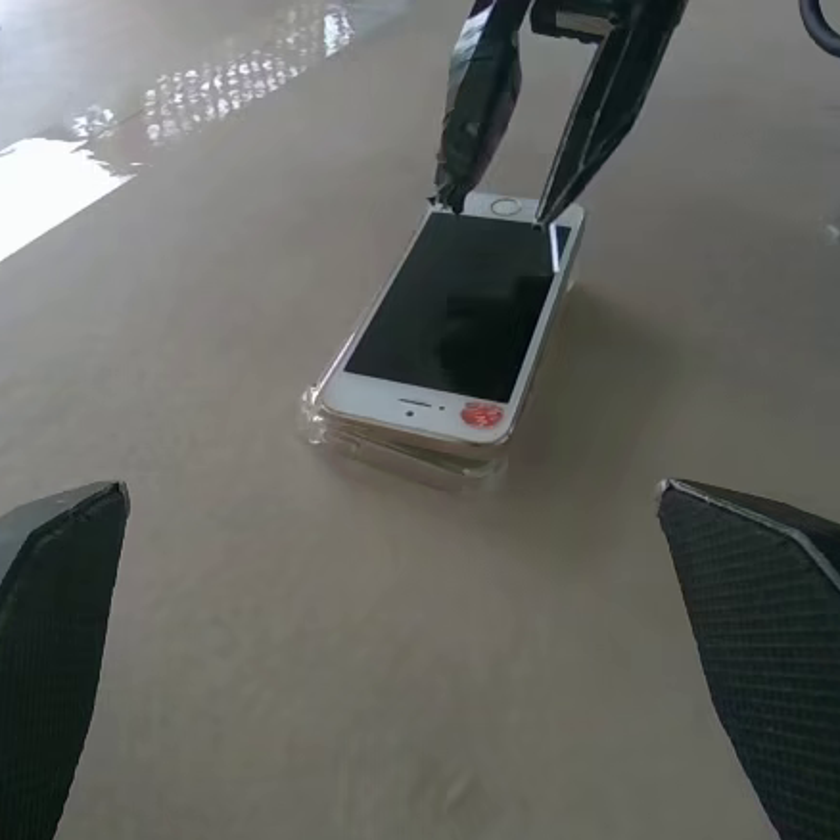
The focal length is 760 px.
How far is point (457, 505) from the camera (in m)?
0.197
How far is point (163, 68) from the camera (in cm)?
38.7
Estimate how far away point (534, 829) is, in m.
0.142
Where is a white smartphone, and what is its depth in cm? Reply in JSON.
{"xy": [436, 365], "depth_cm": 21.7}
